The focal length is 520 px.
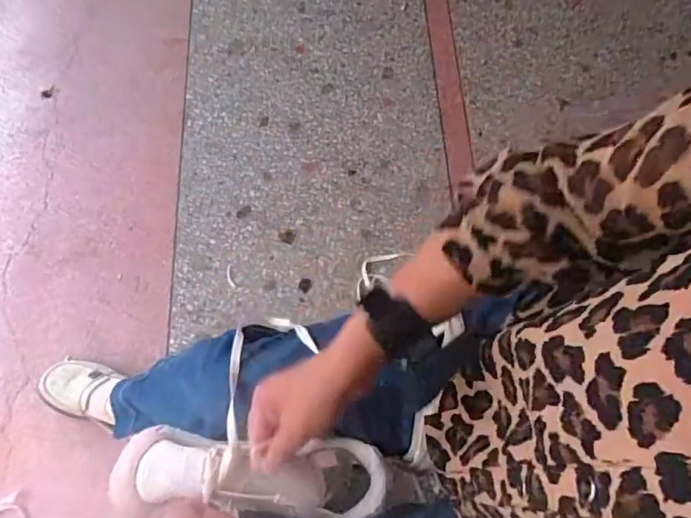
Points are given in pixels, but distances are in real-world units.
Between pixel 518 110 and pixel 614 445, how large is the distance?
3.607ft

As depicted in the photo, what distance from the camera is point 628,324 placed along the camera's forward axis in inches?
9.81

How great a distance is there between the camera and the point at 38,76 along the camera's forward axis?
48.75 inches

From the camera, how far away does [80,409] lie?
83.1 centimetres

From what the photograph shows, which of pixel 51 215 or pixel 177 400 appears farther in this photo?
pixel 51 215

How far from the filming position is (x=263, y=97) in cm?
119.1

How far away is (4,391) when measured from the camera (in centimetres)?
91.7

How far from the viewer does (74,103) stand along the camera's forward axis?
120.4 cm

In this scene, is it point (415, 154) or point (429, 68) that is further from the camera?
point (429, 68)

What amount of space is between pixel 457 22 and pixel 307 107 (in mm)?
510

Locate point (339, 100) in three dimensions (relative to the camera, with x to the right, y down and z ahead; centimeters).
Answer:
(-1.5, -36.4, 117.5)

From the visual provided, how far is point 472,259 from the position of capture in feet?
1.197

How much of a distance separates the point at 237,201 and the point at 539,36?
0.929 metres

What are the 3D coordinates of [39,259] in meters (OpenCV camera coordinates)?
(-0.602, 0.000, 1.006)

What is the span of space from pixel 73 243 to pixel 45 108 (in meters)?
0.409

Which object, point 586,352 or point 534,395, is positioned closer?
point 586,352

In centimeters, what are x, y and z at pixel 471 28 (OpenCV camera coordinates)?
(32.9, -60.6, 135.2)

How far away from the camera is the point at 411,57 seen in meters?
1.268

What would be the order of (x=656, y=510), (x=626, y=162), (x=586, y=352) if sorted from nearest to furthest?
(x=656, y=510) < (x=586, y=352) < (x=626, y=162)

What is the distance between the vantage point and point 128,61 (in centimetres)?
123.4

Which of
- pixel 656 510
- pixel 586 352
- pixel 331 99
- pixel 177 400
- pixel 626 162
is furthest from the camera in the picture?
pixel 331 99

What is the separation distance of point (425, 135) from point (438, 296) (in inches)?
32.54

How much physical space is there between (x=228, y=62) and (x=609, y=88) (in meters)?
0.949
